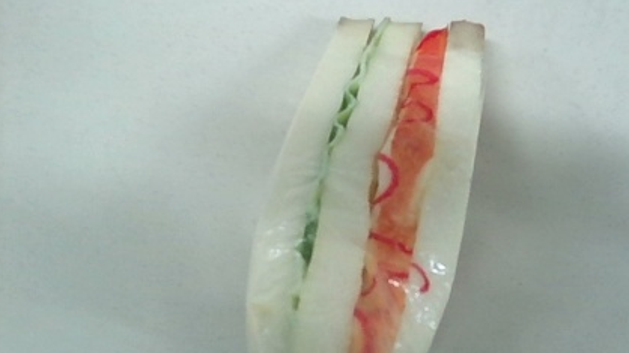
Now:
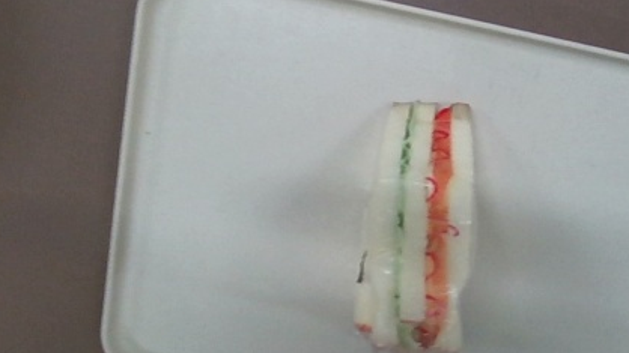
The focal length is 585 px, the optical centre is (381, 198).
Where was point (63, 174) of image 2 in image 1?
out of view
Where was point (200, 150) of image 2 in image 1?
[60, 98]
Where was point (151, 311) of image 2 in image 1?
[8, 344]
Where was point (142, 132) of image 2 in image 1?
out of view
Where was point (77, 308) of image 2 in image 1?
out of view
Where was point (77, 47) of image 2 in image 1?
out of view
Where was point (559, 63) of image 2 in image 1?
out of view
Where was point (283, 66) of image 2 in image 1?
out of view
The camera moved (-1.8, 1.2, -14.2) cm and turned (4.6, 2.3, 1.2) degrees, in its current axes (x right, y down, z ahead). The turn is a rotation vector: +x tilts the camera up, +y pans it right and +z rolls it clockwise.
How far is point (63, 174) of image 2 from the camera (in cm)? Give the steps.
Same point in image 1: out of view, so can't triangulate
Depth: about 36.2 cm
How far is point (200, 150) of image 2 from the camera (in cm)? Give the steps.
Same point in image 1: (60, 98)
Lens distortion: small
Corrected for the turn = (60, 98) rotated by (-4.6, -2.3, -1.2) degrees = (31, 151)
Shift in x = 31 - 200 = -169 px
Pixels from centre = 31 - 381 = -350 px
Depth = (focal length * move right - pixels from centre * move ahead) / shift = (585 * (-1.8) - (-350) * (-14.2)) / (-169) = (-1053 - 4970) / (-169) = -6023 / (-169) = 35.6 cm
